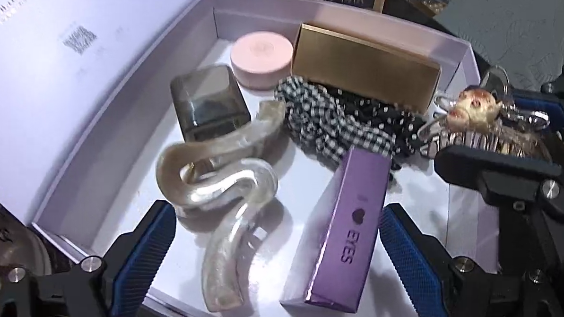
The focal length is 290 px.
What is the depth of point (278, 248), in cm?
15.6
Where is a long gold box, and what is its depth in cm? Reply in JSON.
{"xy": [365, 64], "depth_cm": 18.2}
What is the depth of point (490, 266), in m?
0.09
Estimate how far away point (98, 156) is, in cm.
14.9
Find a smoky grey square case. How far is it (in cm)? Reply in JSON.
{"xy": [206, 102], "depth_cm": 17.3}
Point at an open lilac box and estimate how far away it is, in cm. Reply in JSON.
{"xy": [456, 51], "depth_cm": 19.1}
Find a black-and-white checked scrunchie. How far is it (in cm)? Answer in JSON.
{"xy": [324, 121], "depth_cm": 17.3}
